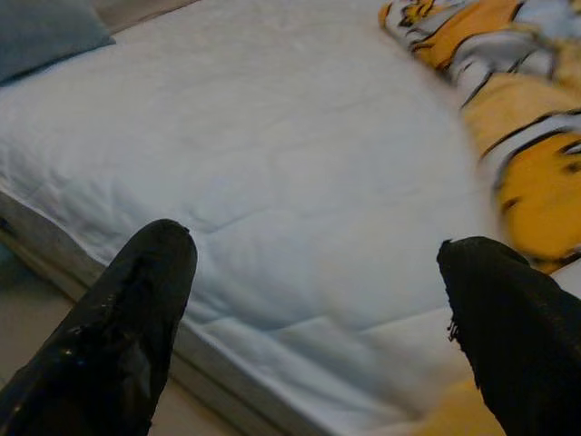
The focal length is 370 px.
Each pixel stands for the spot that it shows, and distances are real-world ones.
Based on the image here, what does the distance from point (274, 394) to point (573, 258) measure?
0.812ft

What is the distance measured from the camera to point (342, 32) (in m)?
0.71

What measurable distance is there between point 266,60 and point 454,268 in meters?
0.64

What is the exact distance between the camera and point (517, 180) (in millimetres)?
270

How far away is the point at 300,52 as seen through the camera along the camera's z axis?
66.1 cm

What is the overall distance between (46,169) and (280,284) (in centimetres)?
42.9

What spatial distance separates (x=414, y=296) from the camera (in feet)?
0.85

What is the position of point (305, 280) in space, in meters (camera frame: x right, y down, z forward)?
(0.012, 0.053, 0.295)

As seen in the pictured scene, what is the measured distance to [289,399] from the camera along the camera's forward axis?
310 millimetres

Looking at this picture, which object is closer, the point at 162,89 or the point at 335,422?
the point at 335,422

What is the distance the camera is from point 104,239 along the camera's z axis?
0.44 m

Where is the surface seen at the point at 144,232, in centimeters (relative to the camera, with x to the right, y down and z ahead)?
(-3.5, 0.4, 8.9)

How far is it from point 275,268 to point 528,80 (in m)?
0.30

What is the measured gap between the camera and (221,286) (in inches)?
13.25

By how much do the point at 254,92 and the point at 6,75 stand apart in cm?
64.9

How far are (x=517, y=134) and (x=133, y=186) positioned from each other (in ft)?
1.31

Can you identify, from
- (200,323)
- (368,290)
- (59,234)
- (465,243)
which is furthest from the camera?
(59,234)

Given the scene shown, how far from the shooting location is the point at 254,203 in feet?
1.19

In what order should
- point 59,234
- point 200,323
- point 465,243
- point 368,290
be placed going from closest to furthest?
1. point 465,243
2. point 368,290
3. point 200,323
4. point 59,234

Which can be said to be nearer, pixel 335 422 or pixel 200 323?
pixel 335 422

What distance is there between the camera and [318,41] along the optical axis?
689 millimetres

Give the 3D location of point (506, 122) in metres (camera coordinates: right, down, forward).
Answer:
(0.188, -0.081, 0.318)

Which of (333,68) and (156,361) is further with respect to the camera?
(333,68)
